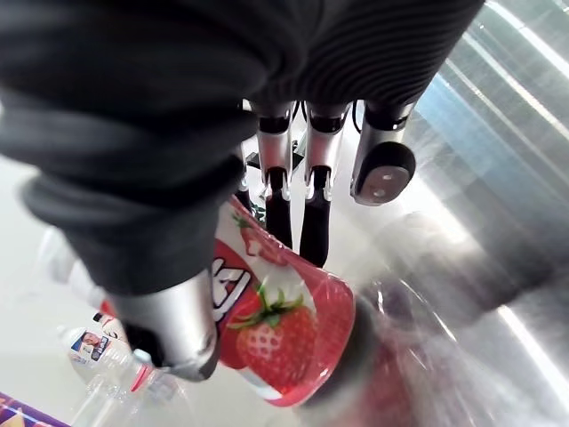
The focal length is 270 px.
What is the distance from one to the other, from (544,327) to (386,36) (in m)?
0.194

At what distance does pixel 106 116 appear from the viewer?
46 millimetres

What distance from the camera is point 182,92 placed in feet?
0.156

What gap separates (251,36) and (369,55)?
0.118 feet

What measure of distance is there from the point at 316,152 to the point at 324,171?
0.036 feet

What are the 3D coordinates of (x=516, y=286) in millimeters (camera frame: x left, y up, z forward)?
(-151, -40, 170)

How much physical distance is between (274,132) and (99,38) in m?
0.096

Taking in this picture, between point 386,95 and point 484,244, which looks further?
point 484,244

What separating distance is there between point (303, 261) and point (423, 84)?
70mm

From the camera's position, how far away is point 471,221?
19.3cm

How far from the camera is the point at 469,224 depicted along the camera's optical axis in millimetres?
193

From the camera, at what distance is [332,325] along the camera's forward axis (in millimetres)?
97

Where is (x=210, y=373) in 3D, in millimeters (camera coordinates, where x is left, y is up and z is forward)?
(23, -50, 90)

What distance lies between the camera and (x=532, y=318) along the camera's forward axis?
161 millimetres

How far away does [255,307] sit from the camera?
86 millimetres

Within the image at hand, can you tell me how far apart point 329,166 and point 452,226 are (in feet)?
0.390

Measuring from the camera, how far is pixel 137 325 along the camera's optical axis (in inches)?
2.80

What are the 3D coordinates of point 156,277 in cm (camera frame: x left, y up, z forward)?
(2.9, -1.3, 6.5)

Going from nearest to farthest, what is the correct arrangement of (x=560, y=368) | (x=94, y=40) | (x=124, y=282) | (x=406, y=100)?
(x=94, y=40)
(x=124, y=282)
(x=406, y=100)
(x=560, y=368)

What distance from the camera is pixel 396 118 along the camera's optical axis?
98 mm

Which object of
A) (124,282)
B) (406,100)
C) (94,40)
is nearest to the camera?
(94,40)

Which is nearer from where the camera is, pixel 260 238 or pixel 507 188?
pixel 260 238

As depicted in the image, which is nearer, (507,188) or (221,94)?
(221,94)
